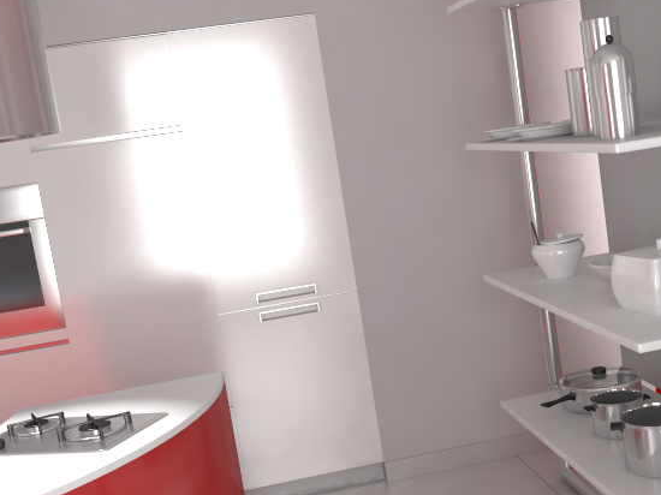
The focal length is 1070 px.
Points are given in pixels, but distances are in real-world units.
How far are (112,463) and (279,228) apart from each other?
2.08 metres

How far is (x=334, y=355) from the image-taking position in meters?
4.59

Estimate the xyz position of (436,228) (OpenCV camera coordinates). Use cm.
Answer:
(46, -8, 459)

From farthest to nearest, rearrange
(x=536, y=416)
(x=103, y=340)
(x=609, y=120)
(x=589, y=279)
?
(x=103, y=340), (x=536, y=416), (x=589, y=279), (x=609, y=120)

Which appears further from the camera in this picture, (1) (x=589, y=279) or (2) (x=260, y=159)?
(2) (x=260, y=159)

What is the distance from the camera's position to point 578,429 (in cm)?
364

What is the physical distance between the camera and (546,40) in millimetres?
4574

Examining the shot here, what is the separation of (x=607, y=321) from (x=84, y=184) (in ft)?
7.62

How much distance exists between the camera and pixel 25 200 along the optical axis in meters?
4.37

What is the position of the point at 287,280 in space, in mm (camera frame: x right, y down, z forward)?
(-177, 140, 4529)

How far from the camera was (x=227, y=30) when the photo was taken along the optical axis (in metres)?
4.40

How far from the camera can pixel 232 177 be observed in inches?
176

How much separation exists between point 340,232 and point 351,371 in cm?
61

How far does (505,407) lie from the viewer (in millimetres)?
4078

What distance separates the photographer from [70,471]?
8.21 feet

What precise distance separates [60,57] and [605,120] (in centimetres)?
239

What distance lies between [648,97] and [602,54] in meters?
1.00

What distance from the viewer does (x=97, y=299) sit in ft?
14.6

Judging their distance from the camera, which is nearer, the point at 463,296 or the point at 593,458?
the point at 593,458

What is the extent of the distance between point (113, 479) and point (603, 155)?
2.47m

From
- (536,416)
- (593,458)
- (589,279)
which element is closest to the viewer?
(593,458)

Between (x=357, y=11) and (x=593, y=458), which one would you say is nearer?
(x=593, y=458)

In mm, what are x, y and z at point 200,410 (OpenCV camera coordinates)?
(-348, 439, 2897)
